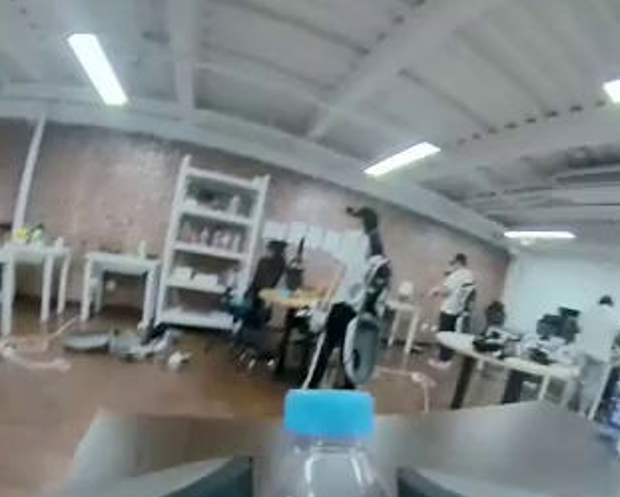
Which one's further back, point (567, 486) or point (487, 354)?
point (487, 354)
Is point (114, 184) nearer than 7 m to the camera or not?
yep
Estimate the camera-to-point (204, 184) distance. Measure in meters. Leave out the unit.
4.01
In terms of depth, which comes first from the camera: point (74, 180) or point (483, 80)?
point (483, 80)
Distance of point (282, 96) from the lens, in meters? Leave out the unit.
3.68
